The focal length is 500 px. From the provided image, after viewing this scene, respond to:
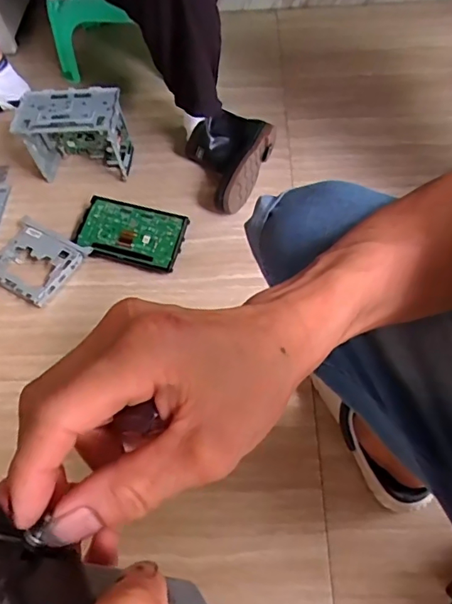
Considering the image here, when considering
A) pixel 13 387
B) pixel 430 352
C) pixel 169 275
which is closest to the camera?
pixel 430 352

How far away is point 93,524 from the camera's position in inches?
7.43

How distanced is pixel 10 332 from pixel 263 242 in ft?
2.065

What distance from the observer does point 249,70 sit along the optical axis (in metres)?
1.166

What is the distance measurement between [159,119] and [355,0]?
0.601 metres

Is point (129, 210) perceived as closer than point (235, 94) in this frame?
Yes

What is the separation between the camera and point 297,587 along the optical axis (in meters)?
0.671

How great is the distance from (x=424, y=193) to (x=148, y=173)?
2.591ft

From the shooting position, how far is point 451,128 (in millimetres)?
1048

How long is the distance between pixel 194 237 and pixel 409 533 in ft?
1.979

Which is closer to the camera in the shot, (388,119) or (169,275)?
(169,275)

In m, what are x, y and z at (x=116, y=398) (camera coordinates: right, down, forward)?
(-0.040, 0.035, 0.183)

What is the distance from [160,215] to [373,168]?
0.441 meters

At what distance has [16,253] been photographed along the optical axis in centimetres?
94.5

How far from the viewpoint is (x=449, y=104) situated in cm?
107.6

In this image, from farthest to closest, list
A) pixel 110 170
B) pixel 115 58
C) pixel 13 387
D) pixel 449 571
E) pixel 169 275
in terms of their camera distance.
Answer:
pixel 115 58
pixel 110 170
pixel 169 275
pixel 13 387
pixel 449 571

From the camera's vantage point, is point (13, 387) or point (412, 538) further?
point (13, 387)

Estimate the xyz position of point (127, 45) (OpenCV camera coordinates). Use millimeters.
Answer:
(-236, -616, 1189)

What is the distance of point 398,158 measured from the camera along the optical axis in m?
1.025

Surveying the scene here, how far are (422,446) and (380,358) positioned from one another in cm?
7.8

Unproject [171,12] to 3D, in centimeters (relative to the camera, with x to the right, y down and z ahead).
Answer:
(-7.8, -41.2, 70.5)

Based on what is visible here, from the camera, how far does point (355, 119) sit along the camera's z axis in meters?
1.098

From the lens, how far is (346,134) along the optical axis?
1.070 metres
